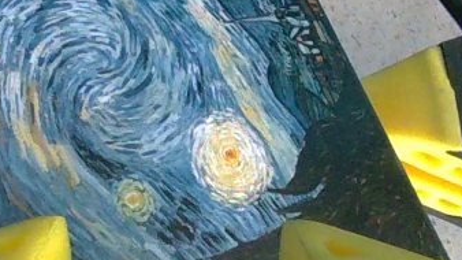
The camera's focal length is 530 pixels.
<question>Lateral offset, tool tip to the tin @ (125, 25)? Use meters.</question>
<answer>Left 0.013 meters.</answer>
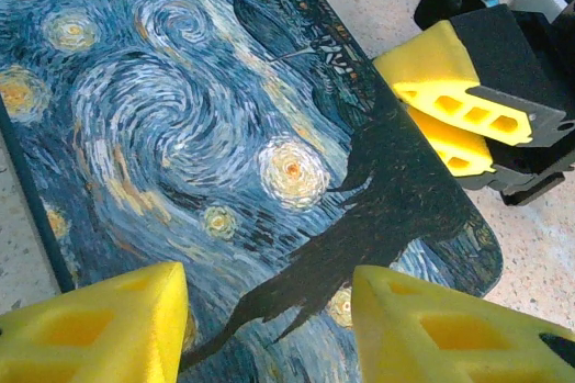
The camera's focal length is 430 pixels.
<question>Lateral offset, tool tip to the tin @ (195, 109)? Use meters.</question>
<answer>Left 0.022 meters.</answer>
